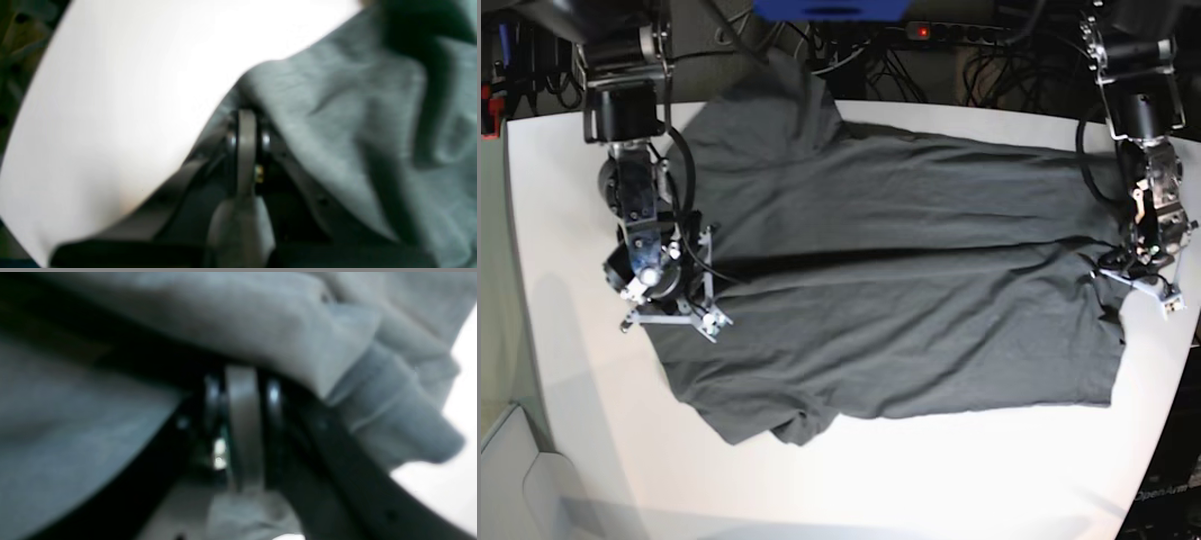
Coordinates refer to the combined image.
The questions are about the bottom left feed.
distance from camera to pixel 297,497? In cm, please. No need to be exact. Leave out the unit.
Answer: 9
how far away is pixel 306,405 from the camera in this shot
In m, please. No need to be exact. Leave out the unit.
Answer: 0.09
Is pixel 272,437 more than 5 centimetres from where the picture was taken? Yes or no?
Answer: Yes
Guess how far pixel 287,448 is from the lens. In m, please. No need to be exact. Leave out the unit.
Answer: 0.09
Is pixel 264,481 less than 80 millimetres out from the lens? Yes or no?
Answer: No
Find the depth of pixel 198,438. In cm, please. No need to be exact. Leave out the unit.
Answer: 8
